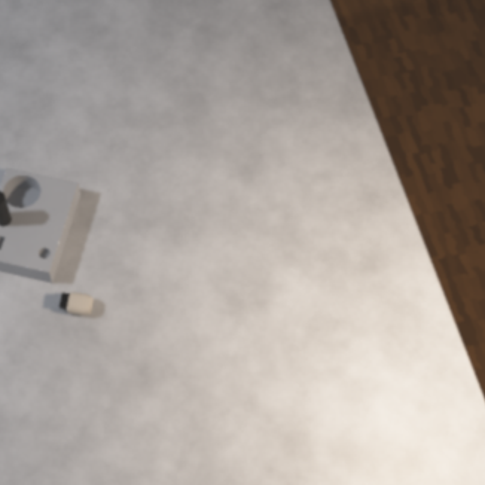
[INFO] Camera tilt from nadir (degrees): 28
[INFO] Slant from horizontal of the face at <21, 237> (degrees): 0
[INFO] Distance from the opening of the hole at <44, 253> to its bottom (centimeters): 1
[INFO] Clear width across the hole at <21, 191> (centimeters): 4
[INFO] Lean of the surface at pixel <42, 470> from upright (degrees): 90
